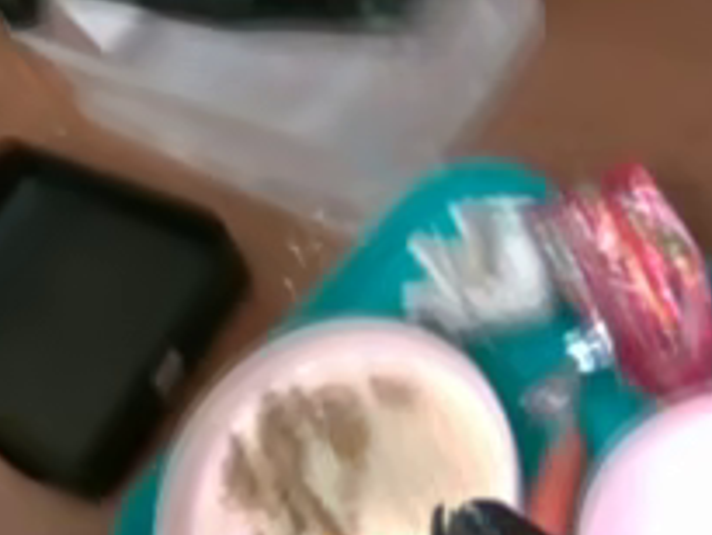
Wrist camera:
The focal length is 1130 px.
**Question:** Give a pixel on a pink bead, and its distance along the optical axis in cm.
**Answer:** I don't see a pink bead.

